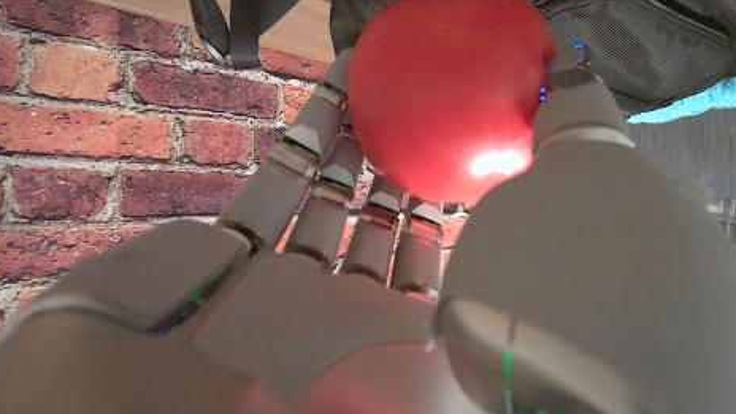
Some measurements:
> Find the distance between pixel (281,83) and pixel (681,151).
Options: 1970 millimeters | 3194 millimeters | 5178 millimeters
1970 millimeters
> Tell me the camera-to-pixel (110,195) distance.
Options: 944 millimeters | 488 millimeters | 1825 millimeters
488 millimeters
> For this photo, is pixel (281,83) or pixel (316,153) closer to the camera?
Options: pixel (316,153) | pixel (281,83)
pixel (316,153)
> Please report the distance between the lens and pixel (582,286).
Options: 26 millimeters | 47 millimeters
47 millimeters
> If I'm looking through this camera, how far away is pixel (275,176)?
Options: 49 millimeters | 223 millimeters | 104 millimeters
104 millimeters
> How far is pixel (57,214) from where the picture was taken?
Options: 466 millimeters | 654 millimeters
466 millimeters
